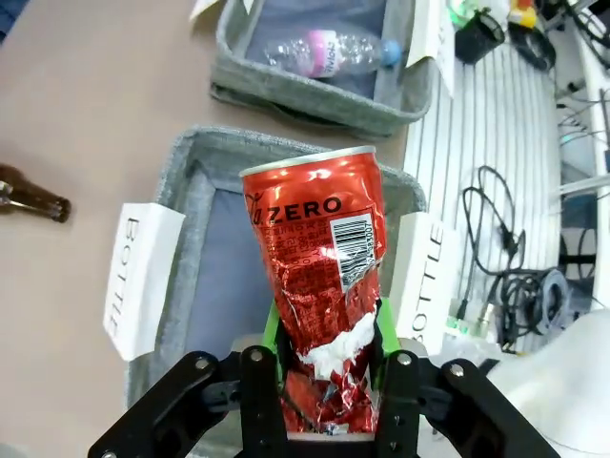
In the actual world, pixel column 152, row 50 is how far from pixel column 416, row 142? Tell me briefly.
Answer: Around 41.5 centimetres, point to point.
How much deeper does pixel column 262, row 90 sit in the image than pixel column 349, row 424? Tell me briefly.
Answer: Something like 20.0 centimetres.
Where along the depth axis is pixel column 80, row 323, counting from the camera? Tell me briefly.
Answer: About 31.3 centimetres from the camera.
